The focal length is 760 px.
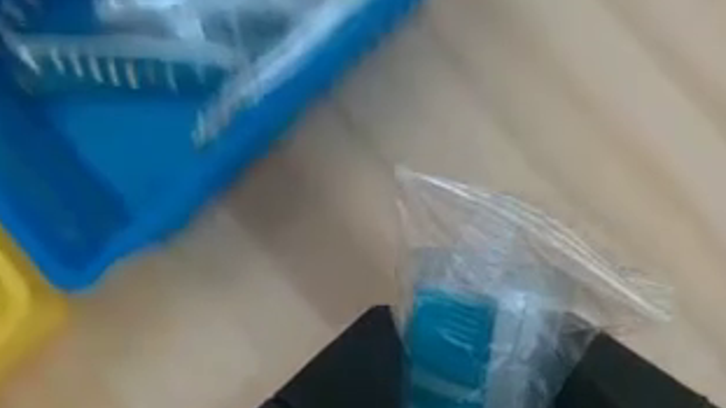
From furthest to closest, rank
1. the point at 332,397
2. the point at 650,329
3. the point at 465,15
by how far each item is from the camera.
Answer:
the point at 465,15
the point at 650,329
the point at 332,397

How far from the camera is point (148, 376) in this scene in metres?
0.249

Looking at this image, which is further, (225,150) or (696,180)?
(696,180)

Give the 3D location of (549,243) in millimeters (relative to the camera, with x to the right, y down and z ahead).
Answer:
(27, 6, 107)

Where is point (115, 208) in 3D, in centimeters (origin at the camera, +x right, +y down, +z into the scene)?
(-8.0, 0.2, 24.9)

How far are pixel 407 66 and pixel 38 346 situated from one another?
15.4 centimetres

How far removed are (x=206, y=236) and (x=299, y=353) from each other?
0.050 m

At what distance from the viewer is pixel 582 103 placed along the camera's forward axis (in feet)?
0.837

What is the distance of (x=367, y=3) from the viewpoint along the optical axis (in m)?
0.209

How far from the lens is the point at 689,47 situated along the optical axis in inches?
10.09

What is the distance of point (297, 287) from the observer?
249 millimetres

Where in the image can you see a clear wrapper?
[456, 341]

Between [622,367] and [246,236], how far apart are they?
0.184 m

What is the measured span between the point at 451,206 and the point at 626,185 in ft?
0.536

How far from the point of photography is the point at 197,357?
24.8cm

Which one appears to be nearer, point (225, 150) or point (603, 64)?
point (225, 150)

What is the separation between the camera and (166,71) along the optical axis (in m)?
0.251

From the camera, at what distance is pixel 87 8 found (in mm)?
259
